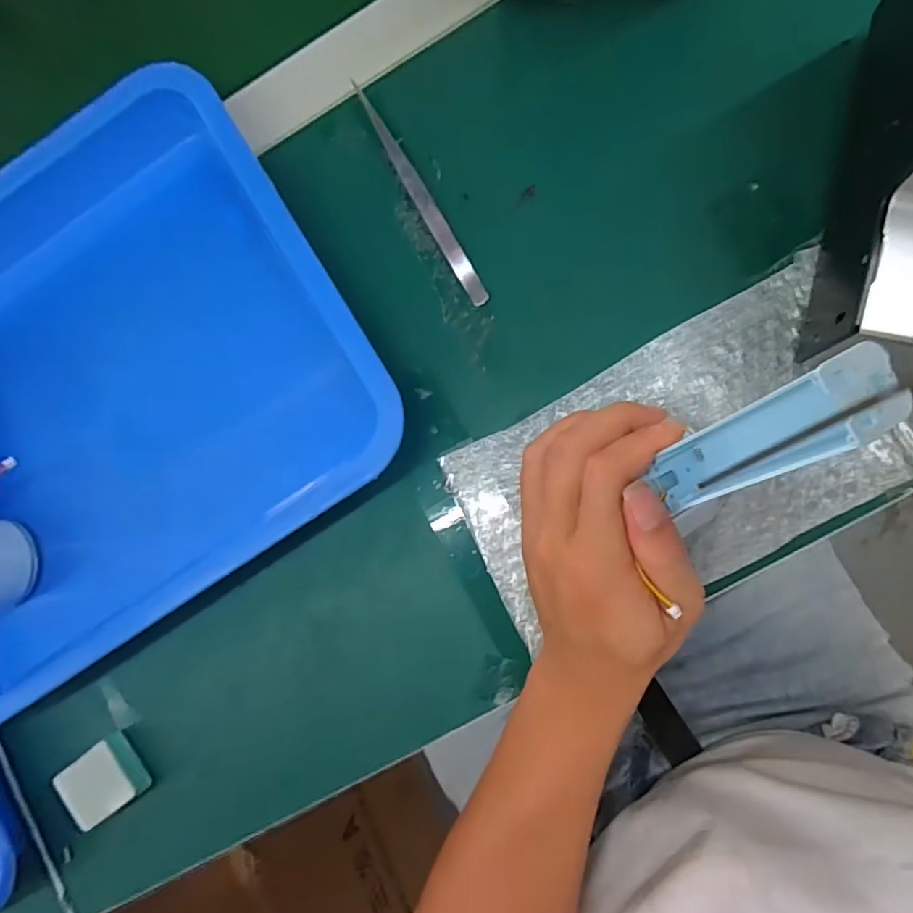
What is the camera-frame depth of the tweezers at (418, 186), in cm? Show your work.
Edge pixels: (352, 80), (484, 305)
True span parallel to the image plane ≈ 14.6 cm
Span in the image = √((484 - 352)² + (305 - 80)²) = 261 px
Focal length ≈ 580 px
Distance = focal length · true span / span in the image = 580 · 14.6 / 261 = 32.4 cm
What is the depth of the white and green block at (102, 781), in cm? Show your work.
Edge pixels: (63, 806), (138, 755)
True span parallel to the image plane ≈ 5.2 cm
Span in the image = √((138 - 63)² + (806 - 755)²) = 91 px
Distance = focal length · true span / span in the image = 580 · 5.2 / 91 = 33.1 cm
